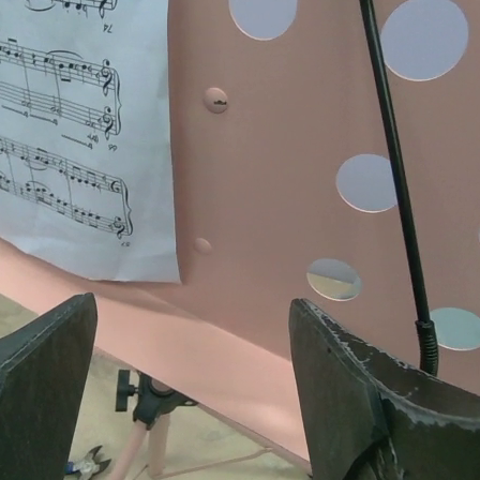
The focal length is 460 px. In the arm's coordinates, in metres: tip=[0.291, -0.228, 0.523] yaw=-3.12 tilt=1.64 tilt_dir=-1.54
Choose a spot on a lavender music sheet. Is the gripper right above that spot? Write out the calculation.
Lavender music sheet: pixel (15, 104)
Going straight down, the gripper lands at: (176, 396)
Offset right in the picture ≈ -0.075 m
Offset up in the picture ≈ 0.075 m
Picture right, in the arm's axes = (cos(yaw), sin(yaw)) = (cos(-3.12), sin(-3.12)) = (-1.000, -0.022)
Picture up, in the arm's axes = (-sin(yaw), cos(yaw)) = (0.022, -1.000)
Move = offset right · picture right + offset up · picture up = -0.075 · (-1.000, -0.022) + 0.075 · (0.022, -1.000) = (0.077, -0.073) m
New position = tip + move = (0.291, -0.228) + (0.077, -0.073) = (0.368, -0.301) m
Length of the move = √(0.077² + (-0.073)²) = 0.106 m
Lined up (within 0.02 m)? 0.106 ≥ 0.02, so no
